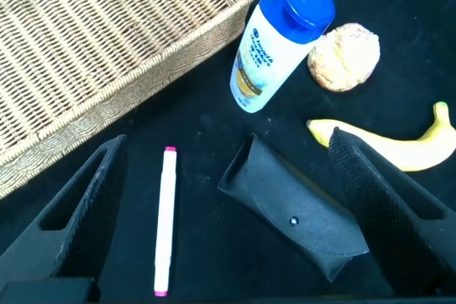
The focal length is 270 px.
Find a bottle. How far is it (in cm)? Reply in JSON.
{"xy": [288, 24], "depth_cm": 18.0}
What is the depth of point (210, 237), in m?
0.295
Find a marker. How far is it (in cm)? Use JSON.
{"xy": [165, 214], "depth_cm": 28.9}
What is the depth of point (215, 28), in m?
0.279
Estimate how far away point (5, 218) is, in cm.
28.2
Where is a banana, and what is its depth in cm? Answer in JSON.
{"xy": [417, 154], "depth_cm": 30.3}
